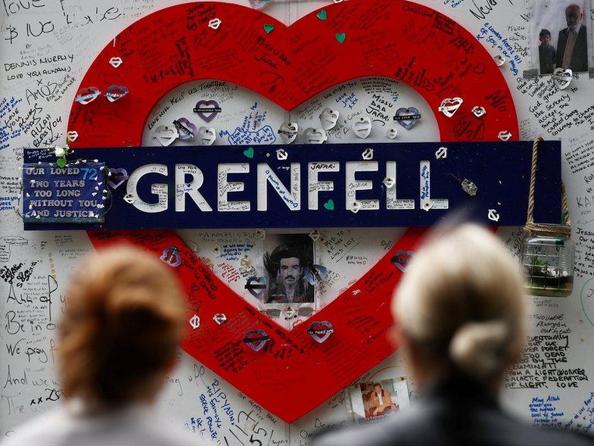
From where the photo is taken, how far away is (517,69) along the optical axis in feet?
14.2

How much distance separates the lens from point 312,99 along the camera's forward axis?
4383mm

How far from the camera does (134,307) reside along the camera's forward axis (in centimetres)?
173

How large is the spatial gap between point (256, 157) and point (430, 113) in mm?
947

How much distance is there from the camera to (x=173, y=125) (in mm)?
4426

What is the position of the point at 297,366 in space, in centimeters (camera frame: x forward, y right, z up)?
(428, 0, -75)

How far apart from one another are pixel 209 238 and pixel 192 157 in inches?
17.5

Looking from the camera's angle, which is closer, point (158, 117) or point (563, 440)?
point (563, 440)

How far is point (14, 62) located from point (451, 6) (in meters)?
2.38

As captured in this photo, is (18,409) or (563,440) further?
(18,409)

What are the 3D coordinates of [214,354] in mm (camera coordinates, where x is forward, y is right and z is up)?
(4314, -435, -694)

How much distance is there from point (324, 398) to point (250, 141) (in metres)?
1.41

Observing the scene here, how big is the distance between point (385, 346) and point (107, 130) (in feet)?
6.15

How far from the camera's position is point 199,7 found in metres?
4.39

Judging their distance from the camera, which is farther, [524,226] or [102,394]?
[524,226]

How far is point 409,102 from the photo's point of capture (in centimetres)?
437

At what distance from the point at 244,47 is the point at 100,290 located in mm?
2853

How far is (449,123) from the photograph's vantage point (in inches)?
169

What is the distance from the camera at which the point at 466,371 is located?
1648mm

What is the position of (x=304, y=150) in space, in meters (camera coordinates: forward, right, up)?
(4.32, 0.04, 0.38)

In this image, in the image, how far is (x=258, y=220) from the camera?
432 cm
